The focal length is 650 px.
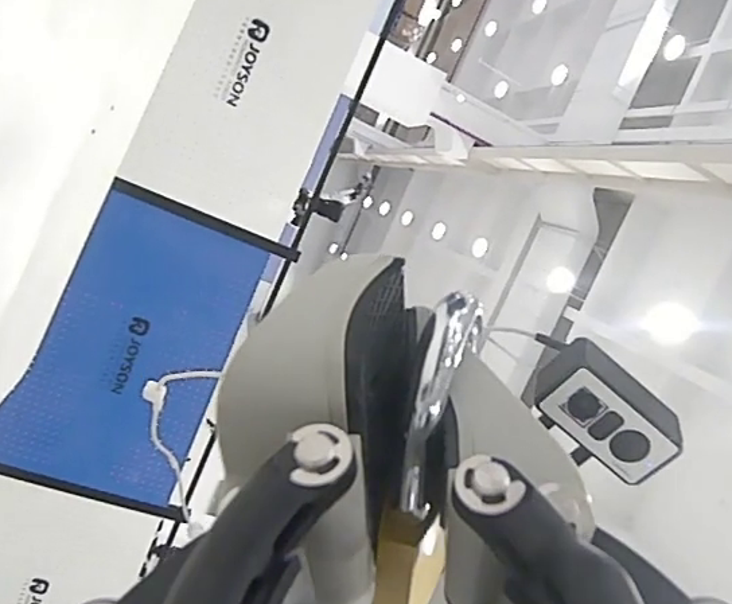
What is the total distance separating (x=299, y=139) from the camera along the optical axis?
123.73 inches

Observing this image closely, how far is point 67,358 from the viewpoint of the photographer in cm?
328.7

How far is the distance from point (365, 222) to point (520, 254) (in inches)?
135.28

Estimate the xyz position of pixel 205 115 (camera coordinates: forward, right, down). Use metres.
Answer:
(3.051, -0.740, -0.863)

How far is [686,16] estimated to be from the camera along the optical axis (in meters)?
9.43

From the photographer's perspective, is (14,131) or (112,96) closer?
(14,131)

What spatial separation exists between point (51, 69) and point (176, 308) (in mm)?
3117

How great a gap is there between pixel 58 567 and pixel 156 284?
1785mm

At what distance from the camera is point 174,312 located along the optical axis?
3.29 meters

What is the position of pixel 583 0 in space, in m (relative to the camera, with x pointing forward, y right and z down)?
(11.302, 3.889, -5.415)

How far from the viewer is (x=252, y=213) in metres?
3.20

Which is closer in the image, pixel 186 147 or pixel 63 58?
pixel 63 58

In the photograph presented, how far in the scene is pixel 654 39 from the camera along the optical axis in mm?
9504

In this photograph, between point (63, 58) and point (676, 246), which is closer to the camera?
point (63, 58)

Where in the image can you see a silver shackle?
[446, 349]

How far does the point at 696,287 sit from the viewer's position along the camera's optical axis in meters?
8.55

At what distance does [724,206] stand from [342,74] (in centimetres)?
730.8

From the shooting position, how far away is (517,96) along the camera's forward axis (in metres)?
12.33
